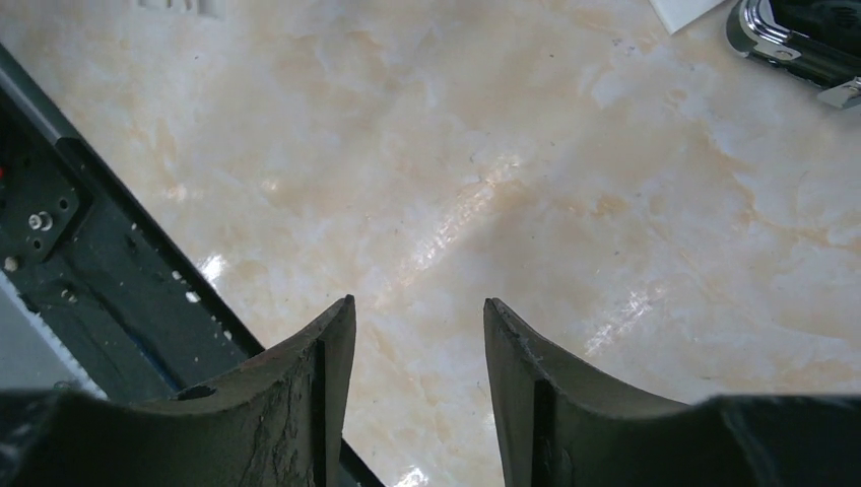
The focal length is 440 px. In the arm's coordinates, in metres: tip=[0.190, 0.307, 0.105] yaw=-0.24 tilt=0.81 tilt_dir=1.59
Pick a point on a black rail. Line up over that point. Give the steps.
Black rail: at (61, 232)
Where the gripper would land: (466, 268)
Gap right in the image ≈ -0.279 m
Gap up in the image ≈ 0.013 m
Image right, in the arm's axes = (cos(yaw), sin(yaw)) = (cos(-0.24), sin(-0.24)) = (0.971, -0.238)
Image up, in the arm's axes = (-sin(yaw), cos(yaw)) = (0.238, 0.971)
Move = gap right × image right + gap up × image up = -0.279 × (0.971, -0.238) + 0.013 × (0.238, 0.971) = (-0.268, 0.079) m
New position = tip + move = (0.190, 0.307) + (-0.268, 0.079) = (-0.078, 0.386) m
Distance to move = √((-0.268)² + 0.079²) = 0.279 m
Lined up already (within 0.02 m)? 0.279 ≥ 0.02, so no
